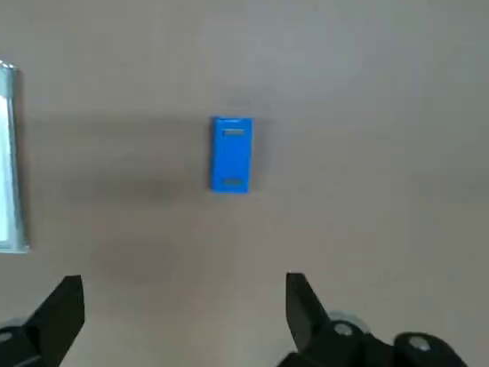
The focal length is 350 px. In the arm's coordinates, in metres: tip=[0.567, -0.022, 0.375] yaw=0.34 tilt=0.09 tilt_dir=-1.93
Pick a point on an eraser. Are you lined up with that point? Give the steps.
Eraser: pixel (231, 155)
Going straight down, the gripper lands at: (214, 151)
Gap right in the image: about 0.024 m
Gap up in the image: about -0.005 m
Image right, in the arm's axes = (cos(yaw), sin(yaw)) = (cos(0.34), sin(0.34)) = (0.943, 0.333)
Image up, in the arm's axes = (-sin(yaw), cos(yaw)) = (-0.333, 0.943)
Move = gap right * image right + gap up * image up = 0.024 * (0.943, 0.333) + (-0.005) * (-0.333, 0.943) = (0.024, 0.003) m
Goal = tip + move = (0.567, -0.022) + (0.024, 0.003) = (0.591, -0.019) m
Length of the move = sqrt(0.024^2 + 0.003^2) = 0.024 m
Lined up (within 0.02 m)? 0.024 >= 0.02, so no
